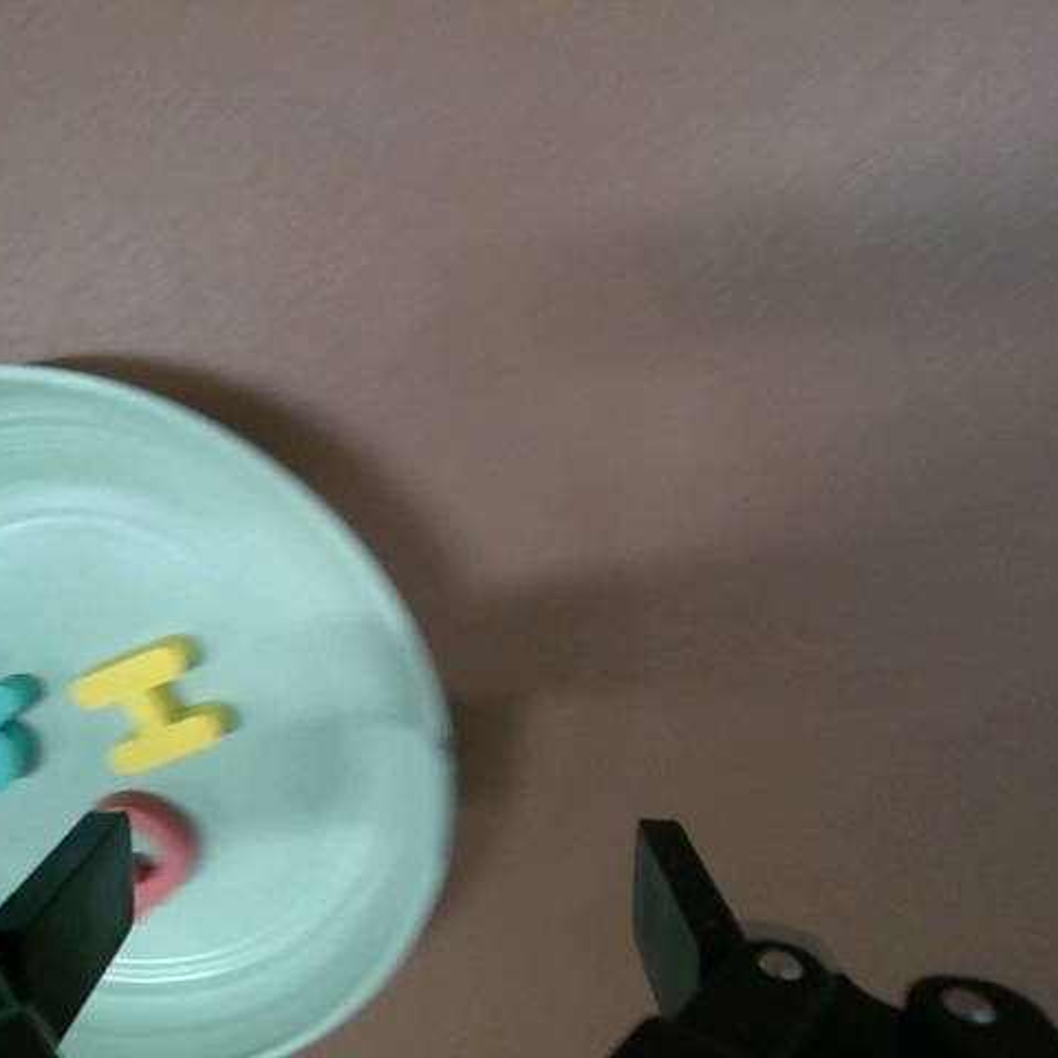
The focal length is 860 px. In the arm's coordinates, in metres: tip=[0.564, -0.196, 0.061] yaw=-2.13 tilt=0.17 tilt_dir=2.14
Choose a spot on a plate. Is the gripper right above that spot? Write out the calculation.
Plate: pixel (38, 523)
Going straight down, the gripper lands at: (410, 747)
Error right in the picture ≈ -0.096 m
Error up in the picture ≈ 0.053 m
Picture right, in the arm's axes = (cos(yaw), sin(yaw)) = (cos(-2.13), sin(-2.13)) = (-0.531, -0.848)
Picture up, in the arm's axes = (-sin(yaw), cos(yaw)) = (0.848, -0.531)
Move = error right × picture right + error up × picture up = -0.096 × (-0.531, -0.848) + 0.053 × (0.848, -0.531) = (0.096, 0.053) m
Goal = tip + move = (0.564, -0.196) + (0.096, 0.053) = (0.660, -0.143) m
Length of the move = √(0.096² + 0.053²) = 0.110 m
Lined up (within 0.02 m)? 0.110 ≥ 0.02, so no
